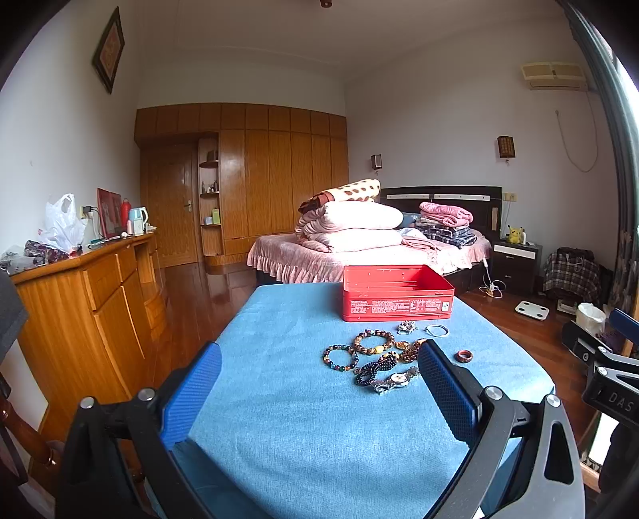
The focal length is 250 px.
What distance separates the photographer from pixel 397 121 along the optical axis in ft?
9.990

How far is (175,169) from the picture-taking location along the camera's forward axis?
127.53 inches

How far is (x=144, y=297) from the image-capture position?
136.1cm

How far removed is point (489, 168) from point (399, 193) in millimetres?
1441

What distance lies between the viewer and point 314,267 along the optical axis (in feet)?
4.947

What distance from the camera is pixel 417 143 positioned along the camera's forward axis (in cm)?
285.4

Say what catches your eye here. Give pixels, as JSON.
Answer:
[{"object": "wooden dresser", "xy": [88, 296]}]

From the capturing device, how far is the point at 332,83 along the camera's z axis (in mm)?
3630

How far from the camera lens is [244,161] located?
3.318m

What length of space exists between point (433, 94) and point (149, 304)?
3.836 meters

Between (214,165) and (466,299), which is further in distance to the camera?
(214,165)

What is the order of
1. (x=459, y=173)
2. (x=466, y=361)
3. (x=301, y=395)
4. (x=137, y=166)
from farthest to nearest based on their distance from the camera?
(x=137, y=166), (x=459, y=173), (x=466, y=361), (x=301, y=395)

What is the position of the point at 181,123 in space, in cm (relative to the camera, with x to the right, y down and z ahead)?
(-201.3, -218.3, 268.8)

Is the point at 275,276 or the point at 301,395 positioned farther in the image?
the point at 275,276

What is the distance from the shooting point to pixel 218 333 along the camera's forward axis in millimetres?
1564

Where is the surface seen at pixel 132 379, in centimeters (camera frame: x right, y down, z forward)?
(-76.8, 44.2, 71.7)

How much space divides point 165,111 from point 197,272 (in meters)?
2.528

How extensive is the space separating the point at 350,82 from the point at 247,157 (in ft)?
8.283
